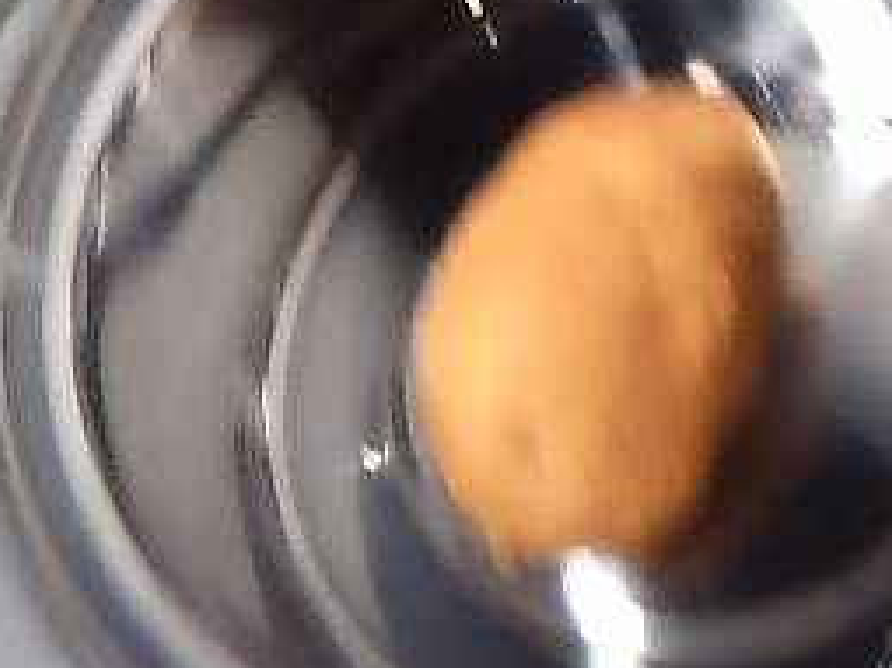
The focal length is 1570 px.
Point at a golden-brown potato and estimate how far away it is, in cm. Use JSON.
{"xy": [603, 320], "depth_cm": 27.7}
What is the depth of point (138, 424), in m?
0.302
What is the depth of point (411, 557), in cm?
34.2
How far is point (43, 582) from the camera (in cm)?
26.9
